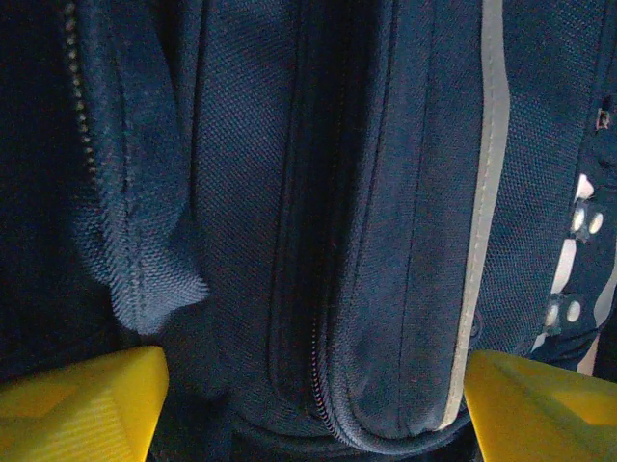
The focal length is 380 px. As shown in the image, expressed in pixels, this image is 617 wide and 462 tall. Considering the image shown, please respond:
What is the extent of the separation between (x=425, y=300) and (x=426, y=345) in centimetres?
1.4

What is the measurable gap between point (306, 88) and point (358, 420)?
90 mm

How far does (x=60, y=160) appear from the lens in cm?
7.3

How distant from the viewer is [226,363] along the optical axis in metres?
0.106

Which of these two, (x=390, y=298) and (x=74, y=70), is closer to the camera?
(x=74, y=70)

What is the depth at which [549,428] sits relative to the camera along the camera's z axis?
0.201 ft

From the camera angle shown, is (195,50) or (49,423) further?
(195,50)

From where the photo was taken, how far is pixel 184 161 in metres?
0.085

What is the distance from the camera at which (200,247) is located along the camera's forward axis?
0.305ft

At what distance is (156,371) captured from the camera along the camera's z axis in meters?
0.088

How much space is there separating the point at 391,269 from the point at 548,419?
0.154 ft

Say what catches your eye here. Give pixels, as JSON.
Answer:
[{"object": "zipper", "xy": [323, 385]}]

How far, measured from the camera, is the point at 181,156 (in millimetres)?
85

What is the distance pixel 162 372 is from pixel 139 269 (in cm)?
2.9

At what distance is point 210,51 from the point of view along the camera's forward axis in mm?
80

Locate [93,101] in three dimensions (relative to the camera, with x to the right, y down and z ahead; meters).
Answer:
(-0.039, -0.023, 0.067)

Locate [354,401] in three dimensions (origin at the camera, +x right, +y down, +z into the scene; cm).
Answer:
(1.3, 4.7, 10.3)
